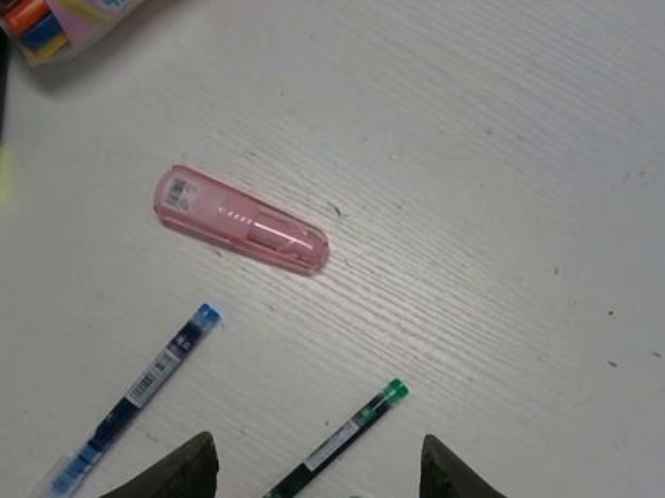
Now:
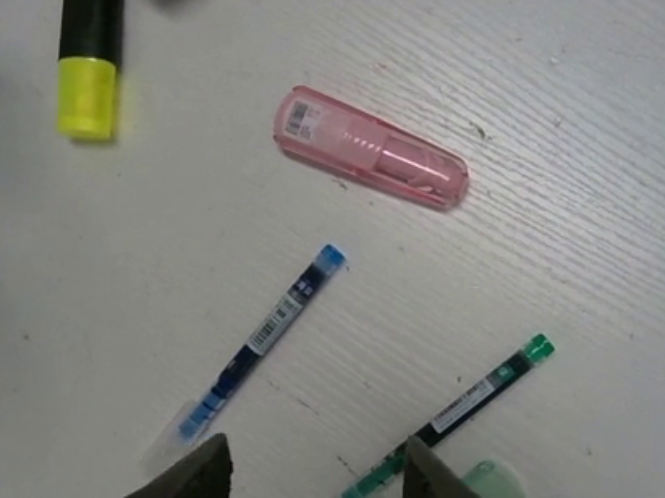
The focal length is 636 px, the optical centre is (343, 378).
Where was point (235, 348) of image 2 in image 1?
[112, 402]
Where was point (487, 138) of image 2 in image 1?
[343, 216]
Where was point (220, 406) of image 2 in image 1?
[97, 459]
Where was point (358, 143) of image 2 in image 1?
[231, 216]
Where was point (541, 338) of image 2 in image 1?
[397, 382]
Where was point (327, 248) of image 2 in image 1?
[204, 306]
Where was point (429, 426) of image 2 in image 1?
[302, 465]
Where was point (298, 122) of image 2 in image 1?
[177, 195]
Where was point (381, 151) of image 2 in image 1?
[252, 223]
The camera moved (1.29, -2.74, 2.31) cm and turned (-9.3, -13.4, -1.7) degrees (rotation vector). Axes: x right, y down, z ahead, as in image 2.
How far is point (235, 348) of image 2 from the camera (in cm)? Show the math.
In image 1: (112, 402)
Lens distortion: small
Corrected for the turn = (112, 402) rotated by (9.3, 13.4, 1.7) degrees = (270, 295)
Shift in y = 295 − 348 = -53 px
Pixels from centre = 295 − 378 = -83 px
Depth = (focal length × move down − pixels from centre × move ahead) ÷ shift = (636 × (-2.74) − (-83) × 2.31) ÷ (-53) = (-1742.64 − (-191.73)) ÷ (-53) = -1550.91 ÷ (-53) = 29.3 cm
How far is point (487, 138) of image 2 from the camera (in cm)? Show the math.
In image 1: (343, 216)
Lens distortion: small
Corrected for the turn = (343, 216) rotated by (9.3, 13.4, 1.7) degrees = (506, 95)
Shift in y = 95 − 138 = -43 px
Pixels from centre = 95 − 378 = -283 px
Depth = (focal length × move down − pixels from centre × move ahead) ÷ shift = (636 × (-2.74) − (-283) × 2.31) ÷ (-43) = (-1742.64 − (-653.73)) ÷ (-43) = -1088.91 ÷ (-43) = 25.3 cm
